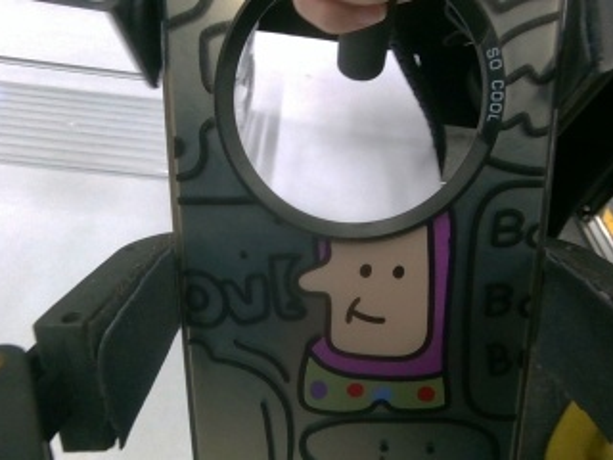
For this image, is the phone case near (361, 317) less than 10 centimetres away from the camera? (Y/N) Y
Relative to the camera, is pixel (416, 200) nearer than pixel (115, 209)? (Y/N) N
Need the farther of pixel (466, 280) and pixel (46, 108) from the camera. pixel (46, 108)
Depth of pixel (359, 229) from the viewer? 8.1 centimetres
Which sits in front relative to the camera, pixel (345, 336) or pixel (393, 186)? pixel (345, 336)
